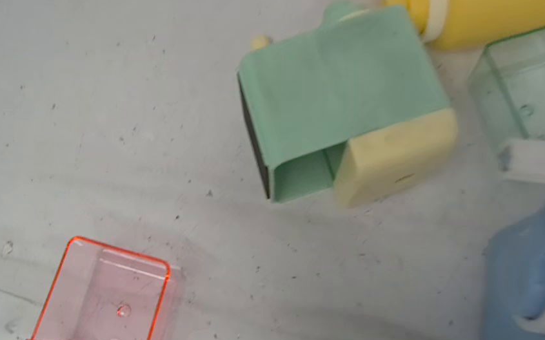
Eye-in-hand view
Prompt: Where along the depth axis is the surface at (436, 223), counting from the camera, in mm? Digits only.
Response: 218

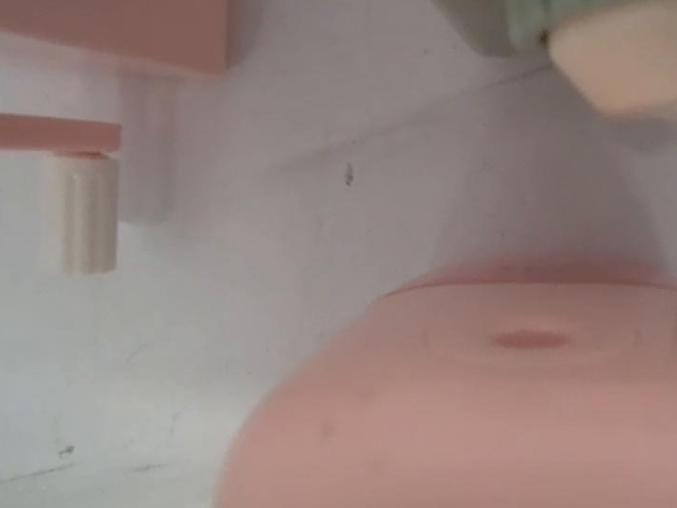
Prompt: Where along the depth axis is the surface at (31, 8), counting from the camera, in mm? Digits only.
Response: 83

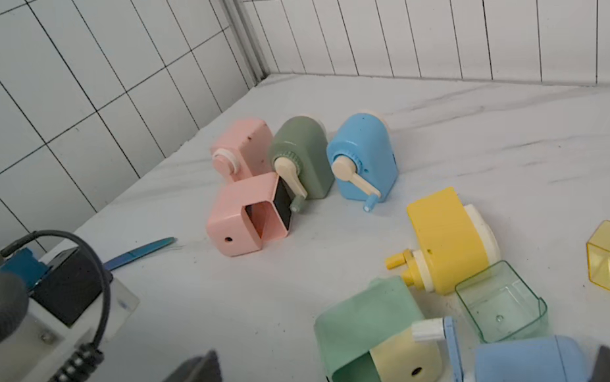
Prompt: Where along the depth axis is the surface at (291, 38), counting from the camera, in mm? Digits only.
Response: 862

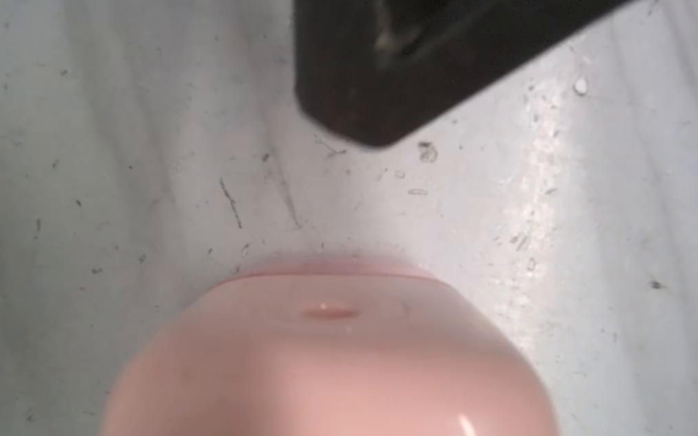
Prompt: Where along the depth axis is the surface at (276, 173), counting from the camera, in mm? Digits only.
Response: 121

